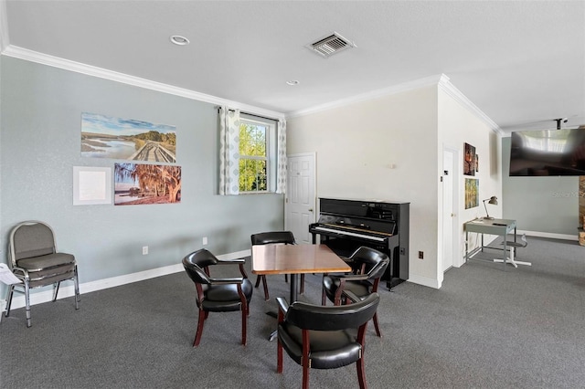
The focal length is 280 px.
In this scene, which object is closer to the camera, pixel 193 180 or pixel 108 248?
pixel 108 248

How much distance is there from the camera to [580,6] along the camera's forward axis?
2303 mm

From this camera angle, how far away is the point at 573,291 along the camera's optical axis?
3.74m

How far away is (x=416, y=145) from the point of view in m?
4.03

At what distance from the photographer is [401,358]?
230cm

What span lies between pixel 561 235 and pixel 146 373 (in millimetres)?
9559

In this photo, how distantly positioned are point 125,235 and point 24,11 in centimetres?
265

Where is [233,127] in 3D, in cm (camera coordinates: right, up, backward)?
(-105, 119, -498)

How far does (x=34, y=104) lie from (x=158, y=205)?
184 cm

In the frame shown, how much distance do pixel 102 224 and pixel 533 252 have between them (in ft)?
25.8

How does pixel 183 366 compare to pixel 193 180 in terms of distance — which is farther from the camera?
pixel 193 180

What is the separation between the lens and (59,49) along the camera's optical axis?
10.2ft

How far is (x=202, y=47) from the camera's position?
3037mm

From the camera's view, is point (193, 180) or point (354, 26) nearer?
point (354, 26)

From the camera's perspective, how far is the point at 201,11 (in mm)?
2410

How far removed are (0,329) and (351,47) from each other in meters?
4.51

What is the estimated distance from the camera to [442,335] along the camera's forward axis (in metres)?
2.65

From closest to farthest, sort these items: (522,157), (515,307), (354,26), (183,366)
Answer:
(183,366)
(354,26)
(515,307)
(522,157)

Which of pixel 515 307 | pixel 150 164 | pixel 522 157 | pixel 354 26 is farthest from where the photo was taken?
pixel 522 157

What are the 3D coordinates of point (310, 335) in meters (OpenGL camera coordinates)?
(0.12, -0.93, -1.84)

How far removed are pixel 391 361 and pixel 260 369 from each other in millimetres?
1058

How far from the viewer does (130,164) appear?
12.9ft

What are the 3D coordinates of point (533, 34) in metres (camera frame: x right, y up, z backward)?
(2.34, 1.56, -2.72)
